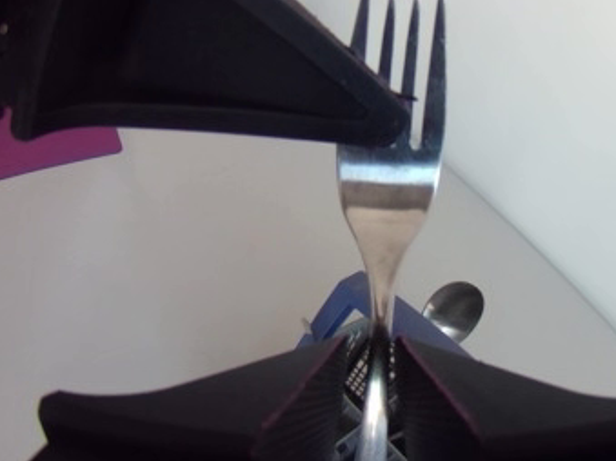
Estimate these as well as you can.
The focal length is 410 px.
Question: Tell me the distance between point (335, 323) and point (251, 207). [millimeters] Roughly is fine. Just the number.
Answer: 345

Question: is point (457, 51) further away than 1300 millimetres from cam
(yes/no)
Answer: No

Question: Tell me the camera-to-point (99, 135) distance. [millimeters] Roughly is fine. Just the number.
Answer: 571

